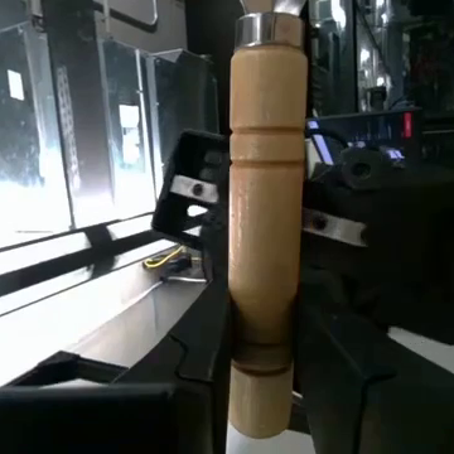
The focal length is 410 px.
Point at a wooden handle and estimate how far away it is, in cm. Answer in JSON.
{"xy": [267, 67], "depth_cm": 9.3}
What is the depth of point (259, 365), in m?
0.101
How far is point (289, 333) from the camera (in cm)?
10.1
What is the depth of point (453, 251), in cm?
14.3
